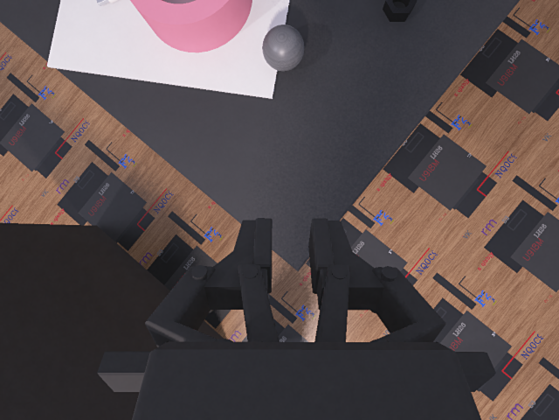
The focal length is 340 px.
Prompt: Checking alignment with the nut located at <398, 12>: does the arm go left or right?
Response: Right

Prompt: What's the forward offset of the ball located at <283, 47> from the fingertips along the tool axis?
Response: About 235 millimetres

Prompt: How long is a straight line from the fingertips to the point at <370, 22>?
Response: About 303 millimetres

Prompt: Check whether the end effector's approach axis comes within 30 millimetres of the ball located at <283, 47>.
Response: Yes

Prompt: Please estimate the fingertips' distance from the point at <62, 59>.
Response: About 372 millimetres

